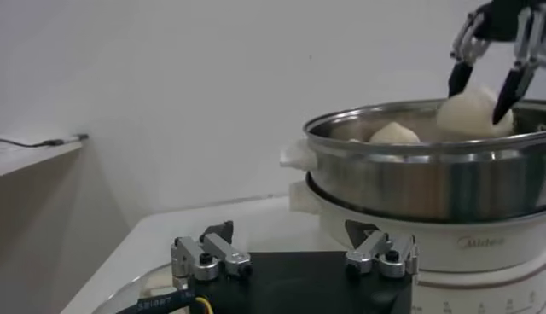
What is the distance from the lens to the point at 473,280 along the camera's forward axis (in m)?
0.26

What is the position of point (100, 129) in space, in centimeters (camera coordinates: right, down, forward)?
(-41.6, -7.2, 66.0)

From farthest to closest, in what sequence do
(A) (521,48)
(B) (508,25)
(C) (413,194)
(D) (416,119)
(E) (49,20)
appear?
(E) (49,20), (D) (416,119), (B) (508,25), (A) (521,48), (C) (413,194)

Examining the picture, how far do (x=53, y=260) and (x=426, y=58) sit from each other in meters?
1.08

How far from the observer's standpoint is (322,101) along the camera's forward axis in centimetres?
66.2

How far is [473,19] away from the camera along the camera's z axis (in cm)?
33.9

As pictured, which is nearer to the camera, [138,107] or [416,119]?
[416,119]

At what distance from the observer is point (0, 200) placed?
0.69m

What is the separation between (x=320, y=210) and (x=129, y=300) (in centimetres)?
32.0

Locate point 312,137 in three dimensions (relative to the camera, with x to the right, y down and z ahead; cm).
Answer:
(4.2, -2.5, 31.9)

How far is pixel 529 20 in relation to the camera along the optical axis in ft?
0.93

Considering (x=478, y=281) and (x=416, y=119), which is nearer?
(x=478, y=281)

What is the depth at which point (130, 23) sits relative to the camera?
0.60 m

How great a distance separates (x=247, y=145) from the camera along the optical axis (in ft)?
2.24

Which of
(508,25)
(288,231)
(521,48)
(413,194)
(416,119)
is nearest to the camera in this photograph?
(413,194)

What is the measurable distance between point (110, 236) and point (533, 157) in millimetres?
845

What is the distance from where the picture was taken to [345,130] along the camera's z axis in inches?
17.47

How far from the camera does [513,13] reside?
302 mm

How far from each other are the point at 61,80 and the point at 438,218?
770 mm

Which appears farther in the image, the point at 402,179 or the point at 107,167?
the point at 107,167

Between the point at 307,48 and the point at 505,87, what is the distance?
414mm

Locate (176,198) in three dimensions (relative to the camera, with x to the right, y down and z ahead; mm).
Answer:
(-253, 98, 712)

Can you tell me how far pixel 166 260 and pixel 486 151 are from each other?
49.8 centimetres
